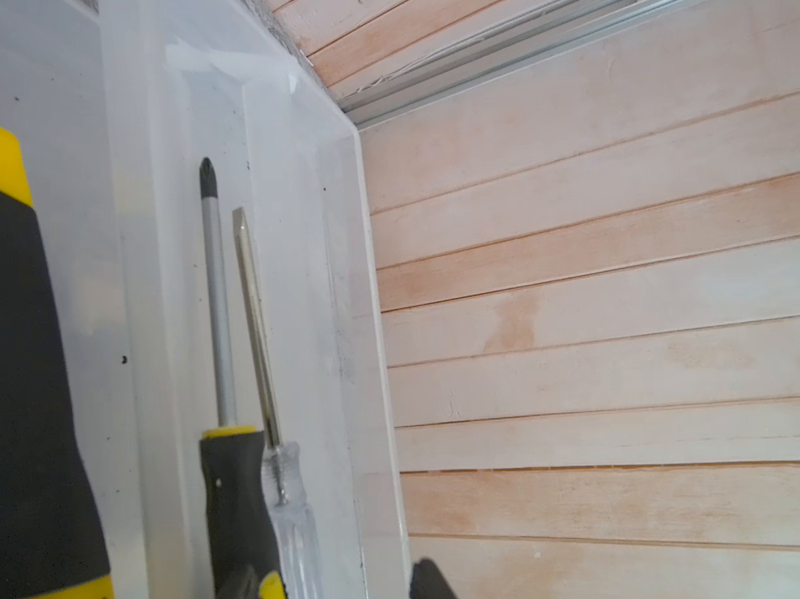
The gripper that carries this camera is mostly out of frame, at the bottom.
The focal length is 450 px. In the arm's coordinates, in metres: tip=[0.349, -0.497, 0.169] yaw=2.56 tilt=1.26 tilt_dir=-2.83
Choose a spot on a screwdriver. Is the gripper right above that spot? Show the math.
Screwdriver: pixel (238, 522)
Where the gripper would land: (287, 589)
Offset right in the image ≈ -0.013 m
Offset up in the image ≈ 0.013 m
Image right, in the arm's axes = (cos(yaw), sin(yaw)) = (cos(2.56), sin(2.56)) = (-0.836, 0.549)
Image up, in the arm's axes = (-sin(yaw), cos(yaw)) = (-0.549, -0.836)
Move = offset right × image right + offset up × image up = -0.013 × (-0.836, 0.549) + 0.013 × (-0.549, -0.836) = (0.004, -0.018) m
Target = tip + move = (0.349, -0.497) + (0.004, -0.018) = (0.353, -0.515) m
Distance to move = √(0.004² + (-0.018)²) = 0.018 m
Lined up (within 0.02 m)? 0.018 < 0.02, so yes
